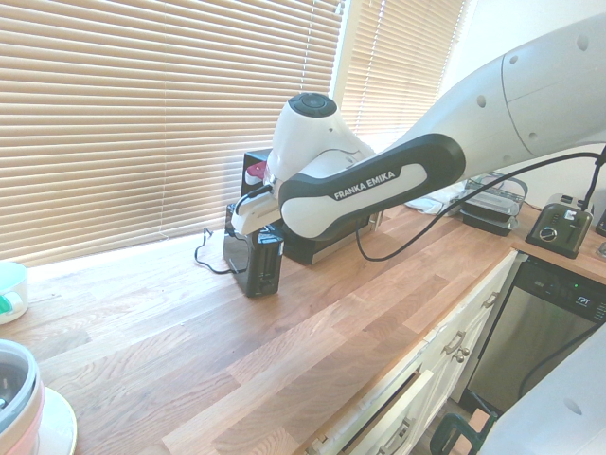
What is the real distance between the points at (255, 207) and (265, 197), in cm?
2.7
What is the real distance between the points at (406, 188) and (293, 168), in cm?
21.9
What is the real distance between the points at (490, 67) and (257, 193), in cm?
37.9
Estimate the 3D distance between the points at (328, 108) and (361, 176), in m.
0.150
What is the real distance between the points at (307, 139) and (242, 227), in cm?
20.6
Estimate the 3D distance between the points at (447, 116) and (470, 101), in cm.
2.4
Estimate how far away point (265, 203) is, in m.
0.641
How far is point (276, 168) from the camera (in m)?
0.602
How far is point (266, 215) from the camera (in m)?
0.676
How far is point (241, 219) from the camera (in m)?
0.646
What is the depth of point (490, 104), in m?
0.358
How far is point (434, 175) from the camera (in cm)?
39.0
